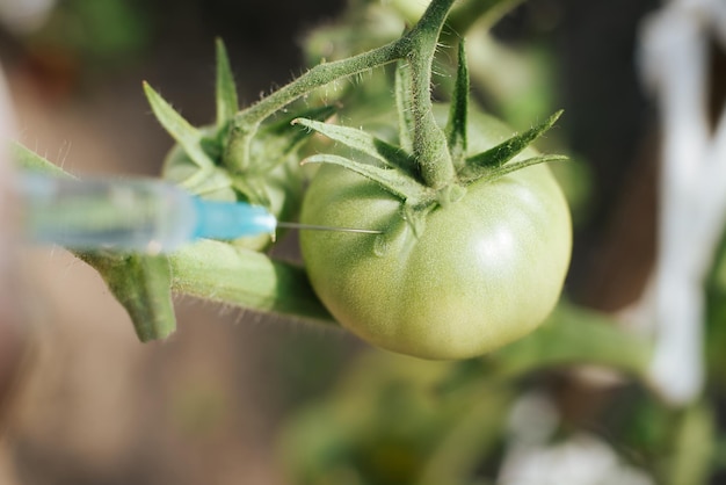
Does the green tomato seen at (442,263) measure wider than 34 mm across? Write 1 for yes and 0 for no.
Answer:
1
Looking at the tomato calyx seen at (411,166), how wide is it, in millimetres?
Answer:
56
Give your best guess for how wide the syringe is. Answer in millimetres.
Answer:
14
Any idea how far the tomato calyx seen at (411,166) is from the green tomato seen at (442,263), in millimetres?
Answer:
22
